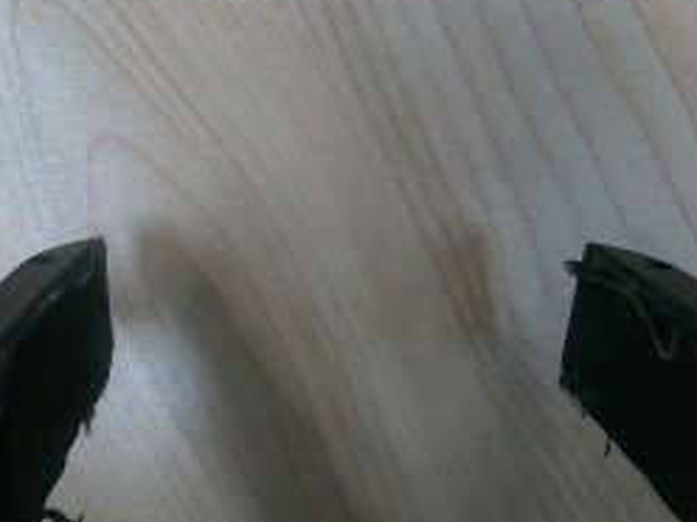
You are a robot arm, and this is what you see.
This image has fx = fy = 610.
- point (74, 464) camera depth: 11.4 centimeters
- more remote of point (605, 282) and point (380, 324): point (380, 324)
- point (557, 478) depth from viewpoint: 13.0 centimeters
